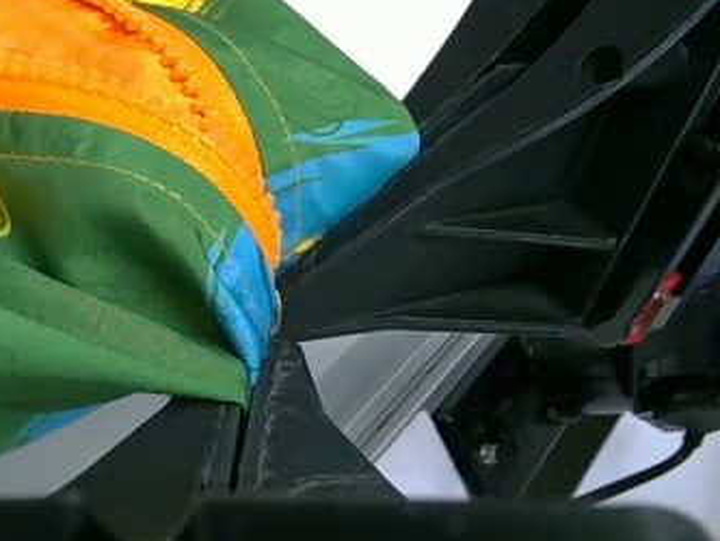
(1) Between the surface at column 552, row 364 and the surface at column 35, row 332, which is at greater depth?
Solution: That would be the surface at column 552, row 364.
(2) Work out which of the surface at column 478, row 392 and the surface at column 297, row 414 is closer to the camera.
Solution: The surface at column 297, row 414, it seems.
